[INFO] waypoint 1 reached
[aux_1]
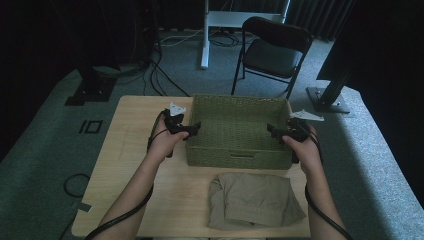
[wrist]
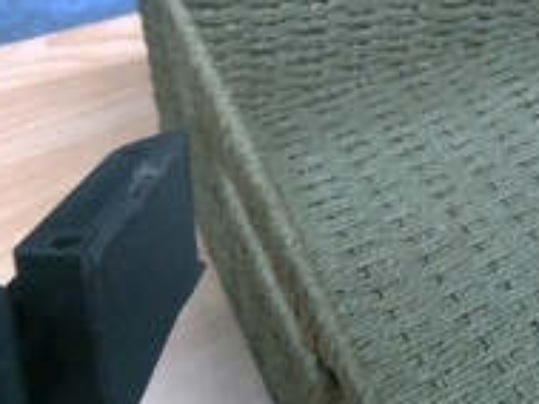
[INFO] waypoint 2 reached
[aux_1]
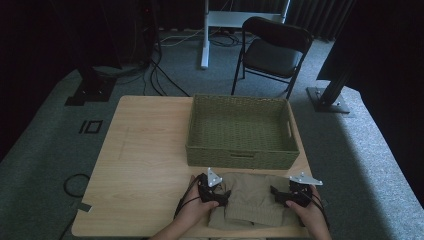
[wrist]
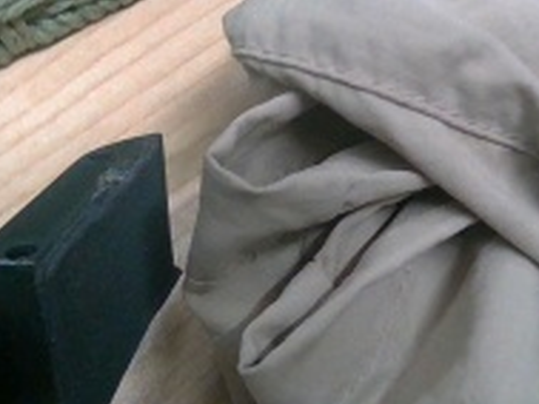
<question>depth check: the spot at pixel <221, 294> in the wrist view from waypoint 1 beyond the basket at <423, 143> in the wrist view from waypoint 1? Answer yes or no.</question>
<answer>no</answer>
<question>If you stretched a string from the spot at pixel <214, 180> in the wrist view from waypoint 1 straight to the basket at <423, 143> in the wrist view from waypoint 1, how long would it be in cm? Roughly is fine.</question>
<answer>Straight line: 14 centimeters.</answer>
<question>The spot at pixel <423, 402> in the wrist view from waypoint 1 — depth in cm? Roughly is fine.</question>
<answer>Roughly 23 centimeters from the viewpoint.</answer>
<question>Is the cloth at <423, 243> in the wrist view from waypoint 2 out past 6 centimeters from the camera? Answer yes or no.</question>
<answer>yes</answer>
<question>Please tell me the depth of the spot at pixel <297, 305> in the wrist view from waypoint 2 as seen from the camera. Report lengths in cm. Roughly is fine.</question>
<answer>Its depth is about 8 centimeters.</answer>
